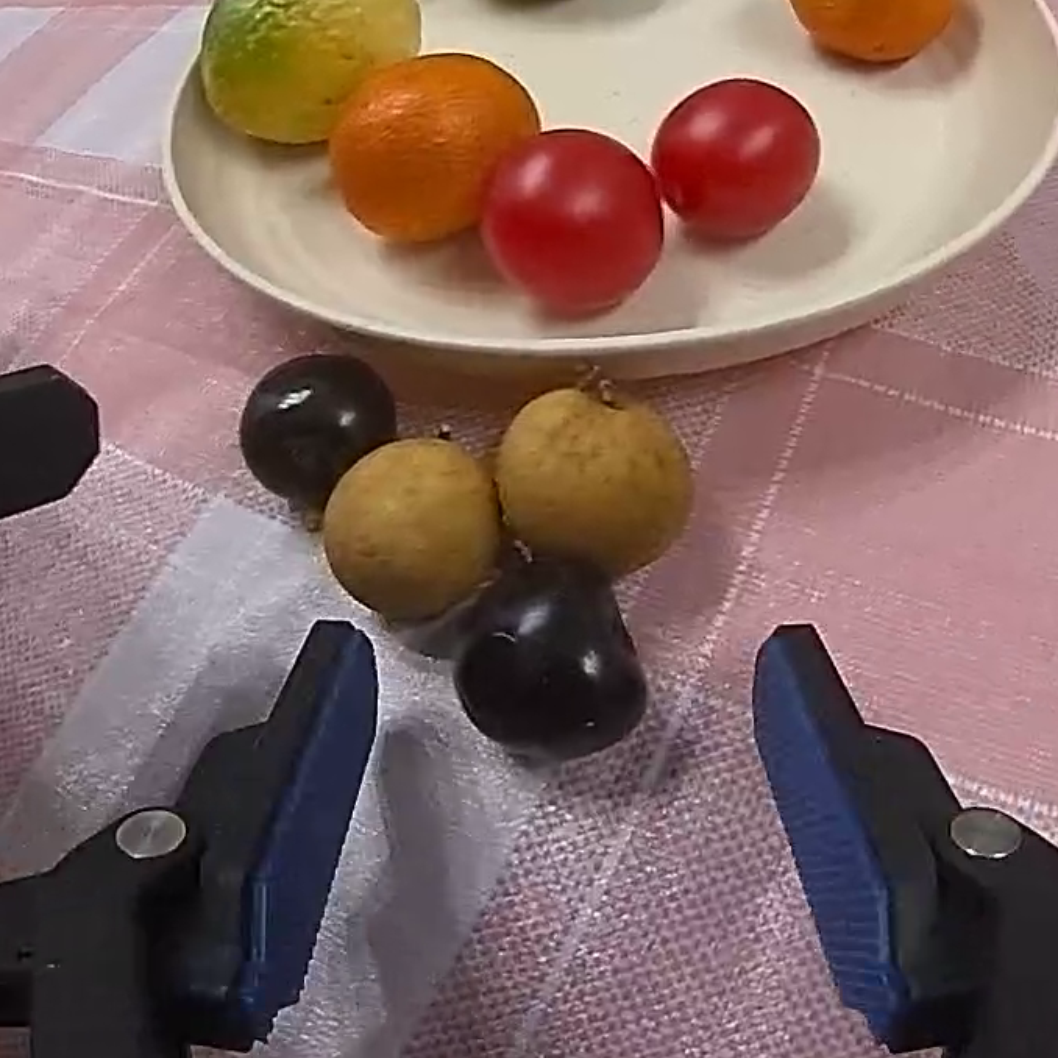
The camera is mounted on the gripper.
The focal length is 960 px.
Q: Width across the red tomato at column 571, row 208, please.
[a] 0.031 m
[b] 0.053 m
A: [a]
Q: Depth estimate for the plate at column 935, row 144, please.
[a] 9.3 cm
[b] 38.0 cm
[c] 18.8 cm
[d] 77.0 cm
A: [c]
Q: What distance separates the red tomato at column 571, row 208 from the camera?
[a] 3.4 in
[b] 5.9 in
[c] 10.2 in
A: [b]
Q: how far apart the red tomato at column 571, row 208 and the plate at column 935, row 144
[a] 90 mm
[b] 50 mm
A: [a]
